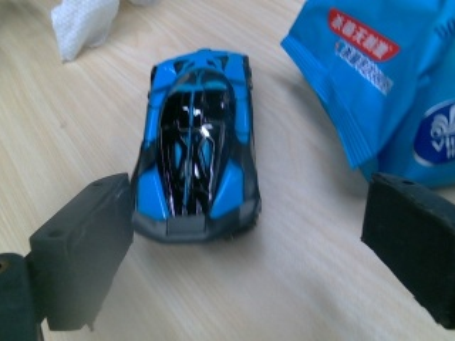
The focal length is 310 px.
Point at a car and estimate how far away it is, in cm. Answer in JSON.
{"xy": [195, 188], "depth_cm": 14.7}
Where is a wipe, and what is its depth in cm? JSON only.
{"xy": [83, 17], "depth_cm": 25.6}
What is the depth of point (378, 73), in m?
0.147
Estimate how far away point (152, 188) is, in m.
0.150
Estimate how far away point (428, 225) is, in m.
0.070
